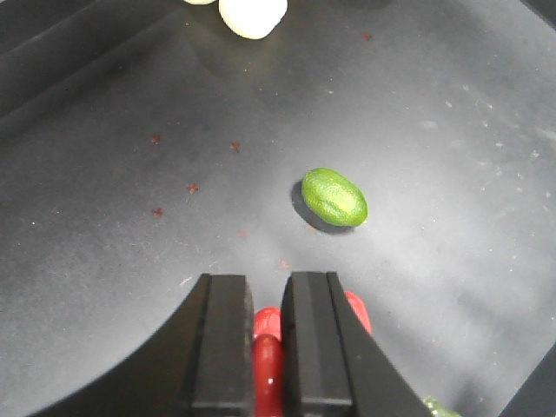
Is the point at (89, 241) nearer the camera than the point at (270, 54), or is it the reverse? The point at (89, 241)
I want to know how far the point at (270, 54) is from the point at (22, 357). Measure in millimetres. 449 millimetres
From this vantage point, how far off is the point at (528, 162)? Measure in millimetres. 553 millimetres
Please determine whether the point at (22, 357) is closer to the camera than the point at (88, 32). Yes
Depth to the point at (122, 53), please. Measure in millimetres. 550 millimetres
